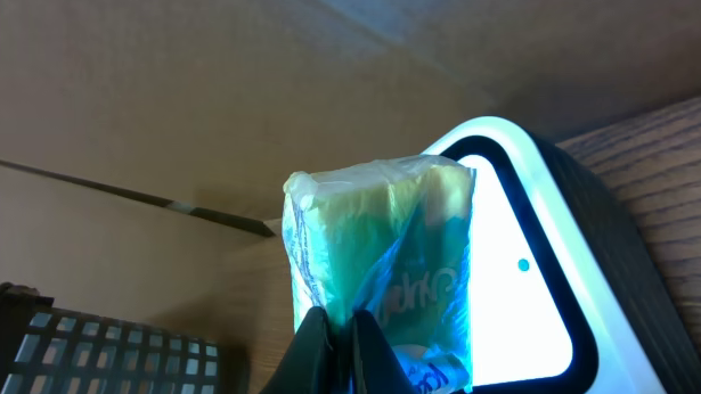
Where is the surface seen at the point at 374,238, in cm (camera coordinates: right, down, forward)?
(0.5, 1.0, 8.5)

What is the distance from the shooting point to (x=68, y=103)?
251mm

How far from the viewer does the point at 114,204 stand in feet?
2.50

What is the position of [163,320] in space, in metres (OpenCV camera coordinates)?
(-0.390, 0.258, 0.772)

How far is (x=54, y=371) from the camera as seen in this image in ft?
1.22

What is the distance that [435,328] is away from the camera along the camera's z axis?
98 mm

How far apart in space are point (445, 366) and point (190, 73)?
177mm

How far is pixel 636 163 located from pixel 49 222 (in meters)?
0.89

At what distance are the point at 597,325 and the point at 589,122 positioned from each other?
0.12 m

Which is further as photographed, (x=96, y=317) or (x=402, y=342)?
(x=96, y=317)

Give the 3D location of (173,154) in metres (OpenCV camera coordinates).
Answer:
(-0.152, -0.037, 0.317)

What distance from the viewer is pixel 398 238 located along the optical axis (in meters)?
0.09

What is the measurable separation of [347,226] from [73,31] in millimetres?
176

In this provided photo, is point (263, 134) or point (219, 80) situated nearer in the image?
point (219, 80)

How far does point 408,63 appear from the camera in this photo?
0.516 feet

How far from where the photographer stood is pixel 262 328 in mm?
478

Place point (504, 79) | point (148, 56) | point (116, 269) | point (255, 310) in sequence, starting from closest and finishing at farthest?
1. point (504, 79)
2. point (148, 56)
3. point (255, 310)
4. point (116, 269)

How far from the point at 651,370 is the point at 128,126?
31.5 cm

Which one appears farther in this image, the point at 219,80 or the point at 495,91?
the point at 219,80

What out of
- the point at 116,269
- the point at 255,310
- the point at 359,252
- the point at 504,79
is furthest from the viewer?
the point at 116,269

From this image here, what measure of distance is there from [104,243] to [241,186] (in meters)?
0.54

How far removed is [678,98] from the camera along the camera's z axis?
0.495 feet

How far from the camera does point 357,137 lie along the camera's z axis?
0.751 feet
